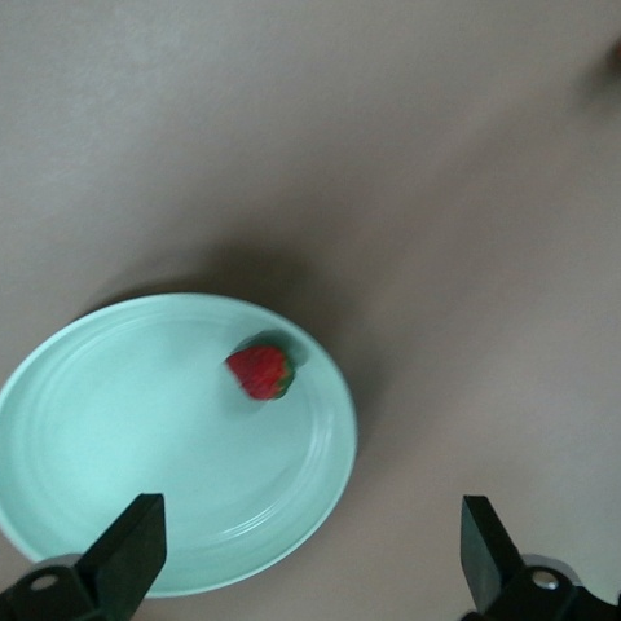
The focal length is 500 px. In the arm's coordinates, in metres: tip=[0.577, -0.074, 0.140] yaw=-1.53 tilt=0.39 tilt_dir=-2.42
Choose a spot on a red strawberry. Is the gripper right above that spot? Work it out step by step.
Red strawberry: pixel (263, 369)
Spot straight below the gripper: (270, 349)
Gap right in the image ≈ -0.005 m
Gap up in the image ≈ -0.009 m
Image right, in the arm's axes = (cos(yaw), sin(yaw)) = (cos(-1.53), sin(-1.53)) = (0.041, -0.999)
Image up, in the arm's axes = (-sin(yaw), cos(yaw)) = (0.999, 0.041)
Move = gap right × image right + gap up × image up = -0.005 × (0.041, -0.999) + (-0.009) × (0.999, 0.041) = (-0.009, 0.005) m
Target = tip + move = (0.577, -0.074) + (-0.009, 0.005) = (0.568, -0.069) m
Length of the move = √((-0.009)² + 0.005²) = 0.010 m
Lined up (within 0.02 m)? 0.010 < 0.02, so yes
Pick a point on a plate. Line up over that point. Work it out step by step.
Plate: pixel (128, 406)
Spot straight below the gripper: (270, 349)
Gap right in the image ≈ -0.082 m
Gap up in the image ≈ -0.033 m
Image right, in the arm's axes = (cos(yaw), sin(yaw)) = (cos(-1.53), sin(-1.53)) = (0.041, -0.999)
Image up, in the arm's axes = (-sin(yaw), cos(yaw)) = (0.999, 0.041)
Move = gap right × image right + gap up × image up = -0.082 × (0.041, -0.999) + (-0.033) × (0.999, 0.041) = (-0.036, 0.081) m
Target = tip + move = (0.577, -0.074) + (-0.036, 0.081) = (0.541, 0.007) m
Length of the move = √((-0.036)² + 0.081²) = 0.089 m
Already lined up (within 0.02 m)? 0.089 ≥ 0.02, so no
